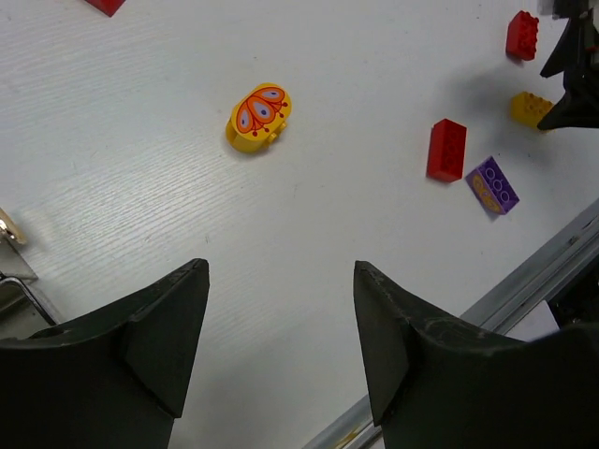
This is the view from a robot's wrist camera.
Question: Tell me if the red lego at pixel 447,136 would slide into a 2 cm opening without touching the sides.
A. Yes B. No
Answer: B. No

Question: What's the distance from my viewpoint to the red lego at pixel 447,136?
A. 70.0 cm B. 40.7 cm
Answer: B. 40.7 cm

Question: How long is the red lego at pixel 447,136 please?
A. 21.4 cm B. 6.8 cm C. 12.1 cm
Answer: B. 6.8 cm

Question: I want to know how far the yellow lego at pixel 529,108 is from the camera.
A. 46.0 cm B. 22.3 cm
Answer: A. 46.0 cm

